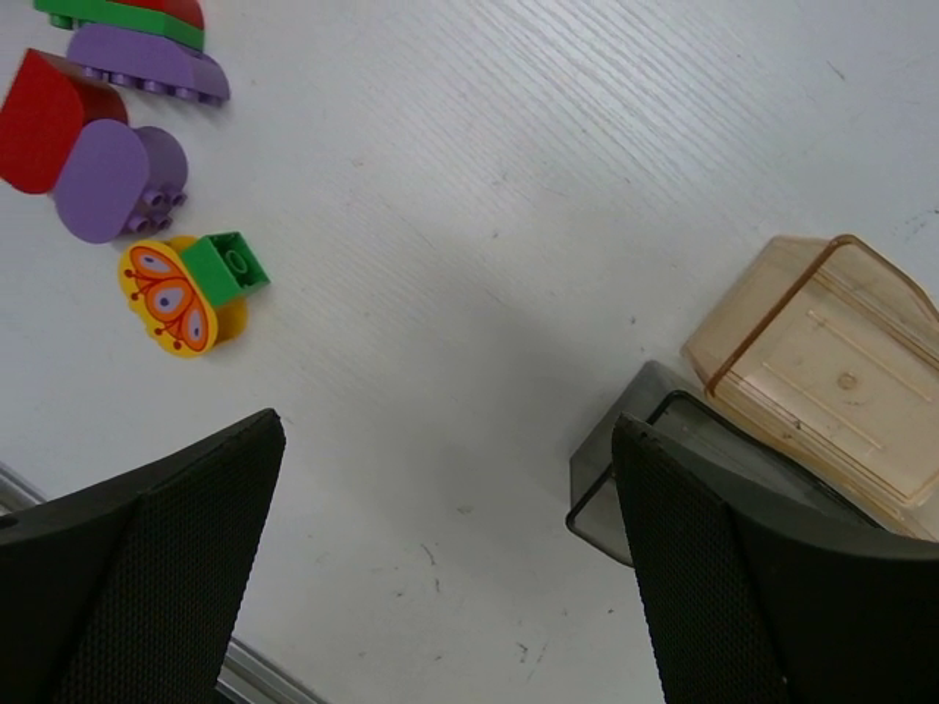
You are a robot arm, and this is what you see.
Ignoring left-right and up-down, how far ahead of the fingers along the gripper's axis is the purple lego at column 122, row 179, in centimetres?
15.8 cm

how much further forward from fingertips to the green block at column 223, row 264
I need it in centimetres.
13.1 cm

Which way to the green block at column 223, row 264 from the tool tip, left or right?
left

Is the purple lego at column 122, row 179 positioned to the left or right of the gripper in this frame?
left

